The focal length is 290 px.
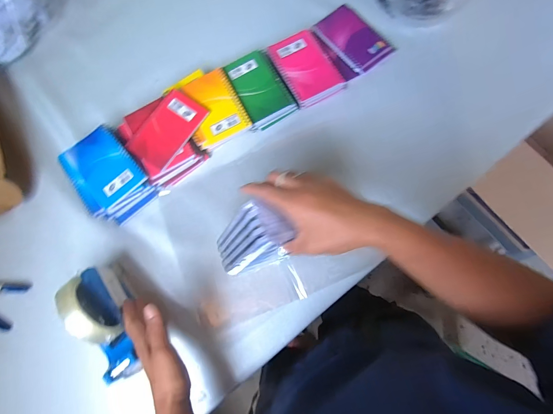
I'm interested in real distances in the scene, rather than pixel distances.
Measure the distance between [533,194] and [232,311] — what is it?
712 mm

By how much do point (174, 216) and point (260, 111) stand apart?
9.33 inches

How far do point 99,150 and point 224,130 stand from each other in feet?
0.680

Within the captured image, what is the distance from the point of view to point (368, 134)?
0.515 meters

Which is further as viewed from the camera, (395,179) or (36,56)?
(36,56)

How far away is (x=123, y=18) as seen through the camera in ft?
2.016

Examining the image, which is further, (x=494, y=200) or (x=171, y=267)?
(x=494, y=200)

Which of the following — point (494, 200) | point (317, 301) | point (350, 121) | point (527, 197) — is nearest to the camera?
point (317, 301)

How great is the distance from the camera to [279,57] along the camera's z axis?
527mm

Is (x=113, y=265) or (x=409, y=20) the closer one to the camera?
(x=113, y=265)

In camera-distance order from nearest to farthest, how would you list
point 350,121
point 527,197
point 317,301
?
point 317,301, point 350,121, point 527,197

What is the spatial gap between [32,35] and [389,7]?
718mm

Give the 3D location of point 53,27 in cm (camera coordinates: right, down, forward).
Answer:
(-47.4, -38.2, 58.4)

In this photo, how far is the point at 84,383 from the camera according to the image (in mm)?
484

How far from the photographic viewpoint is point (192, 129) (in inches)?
19.22

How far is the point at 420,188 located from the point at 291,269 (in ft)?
0.801

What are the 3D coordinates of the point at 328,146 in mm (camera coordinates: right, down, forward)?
(93, -111, 537)

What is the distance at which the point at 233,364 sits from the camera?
0.446 meters

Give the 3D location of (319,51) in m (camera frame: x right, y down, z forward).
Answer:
(0.077, -0.283, 0.523)

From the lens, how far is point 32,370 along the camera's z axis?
18.07 inches

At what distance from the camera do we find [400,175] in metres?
0.494

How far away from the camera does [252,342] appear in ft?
1.487

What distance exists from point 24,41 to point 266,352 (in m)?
0.747
